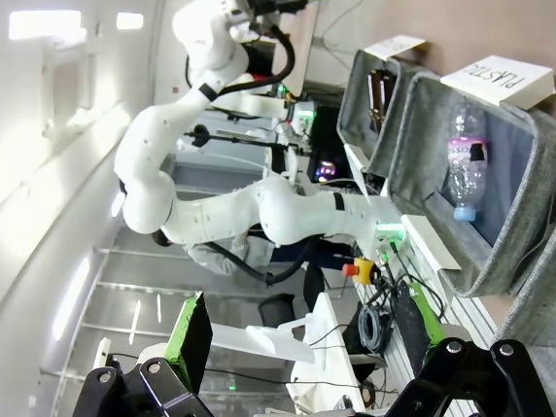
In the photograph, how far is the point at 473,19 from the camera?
0.44 metres

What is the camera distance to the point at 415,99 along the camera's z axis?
1.626 feet

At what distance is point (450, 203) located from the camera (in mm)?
482

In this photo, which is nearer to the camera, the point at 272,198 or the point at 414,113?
the point at 414,113

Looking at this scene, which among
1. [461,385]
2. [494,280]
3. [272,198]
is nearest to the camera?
[461,385]

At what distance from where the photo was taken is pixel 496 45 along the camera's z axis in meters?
0.40

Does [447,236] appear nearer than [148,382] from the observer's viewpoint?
No

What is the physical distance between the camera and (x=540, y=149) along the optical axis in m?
0.26

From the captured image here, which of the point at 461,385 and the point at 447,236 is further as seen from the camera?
the point at 447,236

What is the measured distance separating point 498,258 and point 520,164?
132 millimetres

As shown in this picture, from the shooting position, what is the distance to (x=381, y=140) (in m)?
0.56

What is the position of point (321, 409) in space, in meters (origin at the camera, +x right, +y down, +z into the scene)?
(0.133, 0.623, 0.974)

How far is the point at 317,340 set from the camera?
106.7 centimetres

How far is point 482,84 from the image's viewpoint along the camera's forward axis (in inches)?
13.24

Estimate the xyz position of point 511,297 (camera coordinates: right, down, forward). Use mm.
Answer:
(286, 107, 358)

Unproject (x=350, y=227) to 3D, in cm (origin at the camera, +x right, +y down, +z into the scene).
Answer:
(17.3, 4.6, 83.5)

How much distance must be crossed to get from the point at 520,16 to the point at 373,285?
2.558 feet

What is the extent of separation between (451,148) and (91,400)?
19.07 inches

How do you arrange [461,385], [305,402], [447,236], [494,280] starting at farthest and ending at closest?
1. [305,402]
2. [447,236]
3. [494,280]
4. [461,385]

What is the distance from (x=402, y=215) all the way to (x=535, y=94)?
0.26 m

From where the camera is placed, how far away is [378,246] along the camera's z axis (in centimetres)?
87.5

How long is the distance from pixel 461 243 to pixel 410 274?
1.173 feet

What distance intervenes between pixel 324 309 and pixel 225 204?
53.3 centimetres
